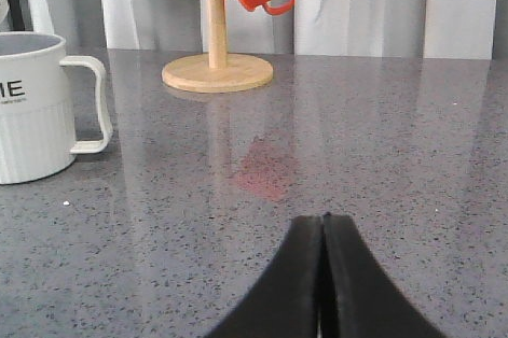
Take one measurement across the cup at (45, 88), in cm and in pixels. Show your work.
Actual size ≈ 11.3 cm
Opposite edges: (45, 33), (45, 177)
Size in pixels = 177 - 33 = 144 px
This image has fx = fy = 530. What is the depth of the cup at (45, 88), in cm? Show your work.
Depth = focal length × actual size / size in pixels = 530 × 11.3 / 144 = 41.6 cm
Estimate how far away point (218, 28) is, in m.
0.626
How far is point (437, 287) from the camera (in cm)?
29.6
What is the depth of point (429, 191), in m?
0.398
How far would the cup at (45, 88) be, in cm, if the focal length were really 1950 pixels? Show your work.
Depth = focal length × actual size / size in pixels = 1950 × 11.3 / 144 = 153.0 cm
